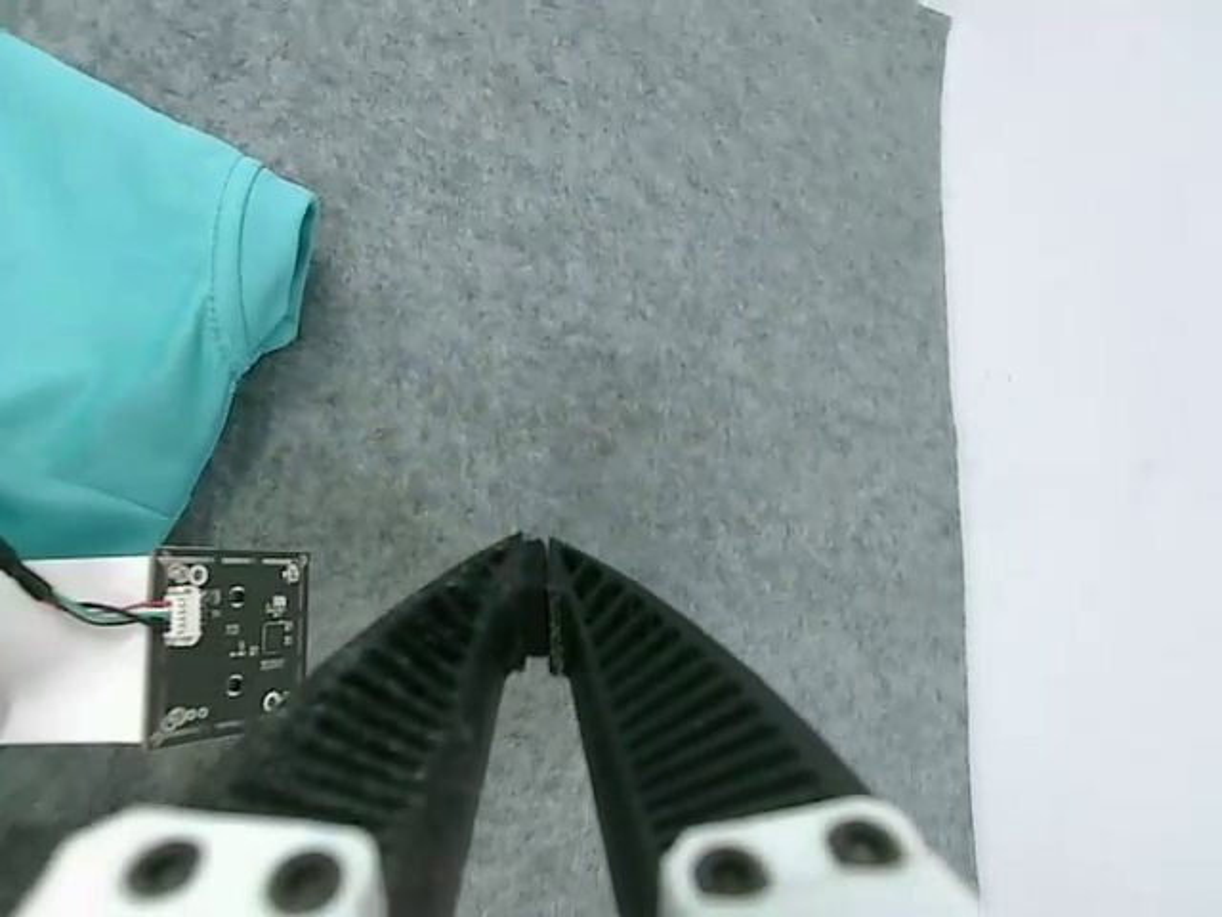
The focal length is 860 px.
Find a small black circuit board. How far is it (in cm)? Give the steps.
Location: (214, 686)
Edges: (225, 734), (230, 553)
Size in pixels = sqrt((230 - 225)**2 + (734 - 553)**2) = 181 px
Real size ~ 3.5 cm
Distance from the camera = focal length * real size / size in pixels = 860 * 3.5 / 181 = 16.6 cm
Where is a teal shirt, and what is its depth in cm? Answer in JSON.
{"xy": [155, 249], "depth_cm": 28.5}
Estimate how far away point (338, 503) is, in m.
0.318
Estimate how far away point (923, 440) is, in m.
0.524
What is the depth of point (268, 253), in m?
0.290
